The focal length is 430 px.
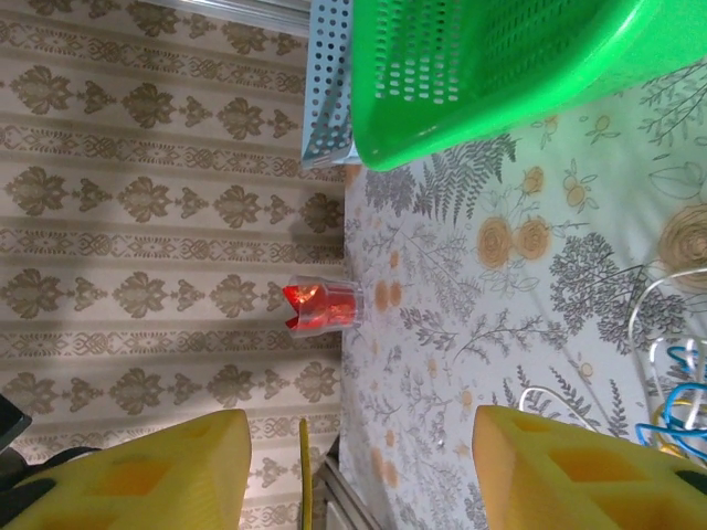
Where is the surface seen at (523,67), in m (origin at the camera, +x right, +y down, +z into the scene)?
(0.115, -0.136, 0.296)

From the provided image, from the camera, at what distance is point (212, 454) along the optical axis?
0.073 meters

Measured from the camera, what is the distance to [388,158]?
27.8 centimetres

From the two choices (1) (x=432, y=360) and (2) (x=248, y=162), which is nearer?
(1) (x=432, y=360)

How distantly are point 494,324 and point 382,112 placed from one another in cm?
18.4

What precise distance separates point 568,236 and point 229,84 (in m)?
0.598

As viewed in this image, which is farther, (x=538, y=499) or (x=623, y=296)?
(x=623, y=296)

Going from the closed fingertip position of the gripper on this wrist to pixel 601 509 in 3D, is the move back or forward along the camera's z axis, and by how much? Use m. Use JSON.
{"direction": "back", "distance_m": 0.036}

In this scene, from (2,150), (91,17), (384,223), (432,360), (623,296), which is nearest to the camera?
(623,296)

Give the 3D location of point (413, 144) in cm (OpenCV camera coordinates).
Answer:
(3.2, -6.8, 24.4)

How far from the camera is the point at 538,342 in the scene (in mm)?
282

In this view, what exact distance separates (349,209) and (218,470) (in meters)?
0.579

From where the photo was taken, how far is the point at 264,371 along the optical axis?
2.265 feet

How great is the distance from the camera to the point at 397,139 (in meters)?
0.321

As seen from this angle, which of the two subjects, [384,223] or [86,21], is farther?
[86,21]

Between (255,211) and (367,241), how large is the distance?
22.1 cm

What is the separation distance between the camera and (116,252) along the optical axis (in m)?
0.622

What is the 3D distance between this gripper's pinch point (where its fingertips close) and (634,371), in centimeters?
19.0

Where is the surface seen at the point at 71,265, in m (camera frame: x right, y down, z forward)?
(-0.402, 0.001, 0.602)

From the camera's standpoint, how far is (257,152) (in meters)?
0.695

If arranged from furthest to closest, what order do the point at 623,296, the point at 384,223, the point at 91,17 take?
the point at 91,17
the point at 384,223
the point at 623,296

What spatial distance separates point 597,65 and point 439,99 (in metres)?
0.221

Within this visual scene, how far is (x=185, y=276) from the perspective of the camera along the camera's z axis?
653 mm

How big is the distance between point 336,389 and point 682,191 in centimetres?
61.4

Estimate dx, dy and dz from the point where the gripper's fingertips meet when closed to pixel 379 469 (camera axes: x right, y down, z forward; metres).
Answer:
(0.026, 0.209, 0.418)

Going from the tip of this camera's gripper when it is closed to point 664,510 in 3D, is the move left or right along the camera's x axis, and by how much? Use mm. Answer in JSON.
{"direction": "right", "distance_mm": 41}

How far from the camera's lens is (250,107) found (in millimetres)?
692
